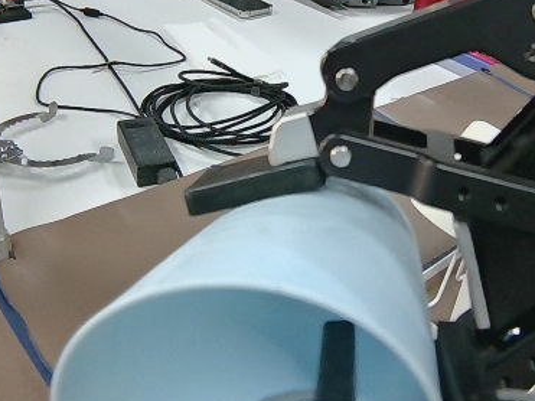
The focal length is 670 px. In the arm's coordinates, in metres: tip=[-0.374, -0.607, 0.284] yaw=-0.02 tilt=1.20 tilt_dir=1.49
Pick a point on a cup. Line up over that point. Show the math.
Cup: pixel (212, 338)
Where the gripper would land: (407, 361)
Gap right in the image: about -0.048 m
Gap up in the image: about 0.012 m
Image right, in the arm's axes = (cos(yaw), sin(yaw)) = (cos(-0.02), sin(-0.02)) = (1.000, -0.020)
Image up, in the arm's axes = (-sin(yaw), cos(yaw)) = (0.020, 1.000)
Move = gap right * image right + gap up * image up = -0.048 * (1.000, -0.020) + 0.012 * (0.020, 1.000) = (-0.048, 0.013) m
Target = tip + move = (-0.374, -0.607) + (-0.048, 0.013) = (-0.422, -0.594) m
Length of the move = sqrt((-0.048)^2 + 0.013^2) = 0.050 m
Lined up before the move (within 0.02 m)? 0.050 >= 0.02, so no
